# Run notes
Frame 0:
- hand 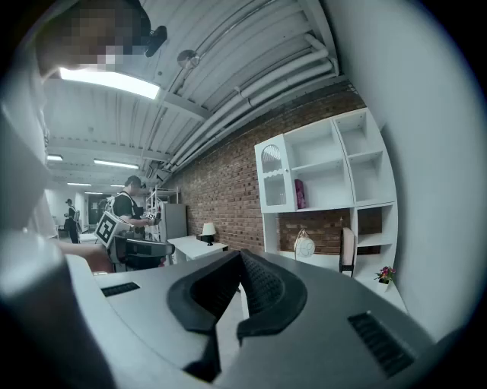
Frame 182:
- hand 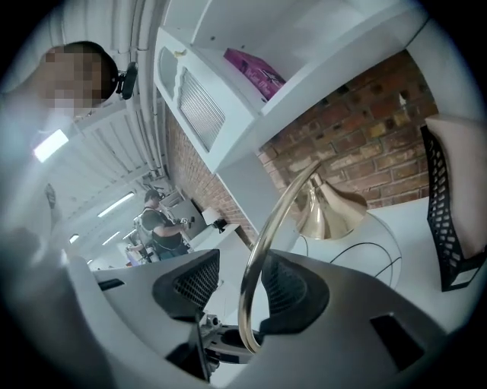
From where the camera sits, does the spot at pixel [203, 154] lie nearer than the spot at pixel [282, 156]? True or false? True
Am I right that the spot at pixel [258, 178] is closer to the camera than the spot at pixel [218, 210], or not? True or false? True
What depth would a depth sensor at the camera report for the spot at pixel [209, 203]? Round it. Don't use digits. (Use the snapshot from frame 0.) Two hundred eleven centimetres
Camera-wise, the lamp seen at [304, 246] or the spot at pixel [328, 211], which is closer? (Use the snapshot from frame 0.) The lamp seen at [304, 246]
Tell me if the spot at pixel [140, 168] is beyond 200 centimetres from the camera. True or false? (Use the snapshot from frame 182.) True
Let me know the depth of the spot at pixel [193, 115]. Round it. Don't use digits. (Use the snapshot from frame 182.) Thirty-four centimetres
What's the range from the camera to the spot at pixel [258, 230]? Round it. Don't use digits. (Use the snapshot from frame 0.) One hundred thirty-nine centimetres
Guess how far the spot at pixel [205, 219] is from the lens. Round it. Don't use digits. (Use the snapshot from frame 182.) One hundred forty-six centimetres
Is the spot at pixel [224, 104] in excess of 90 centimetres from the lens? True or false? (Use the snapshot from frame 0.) True
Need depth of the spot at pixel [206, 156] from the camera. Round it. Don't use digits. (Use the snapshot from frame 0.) Two hundred twenty-nine centimetres
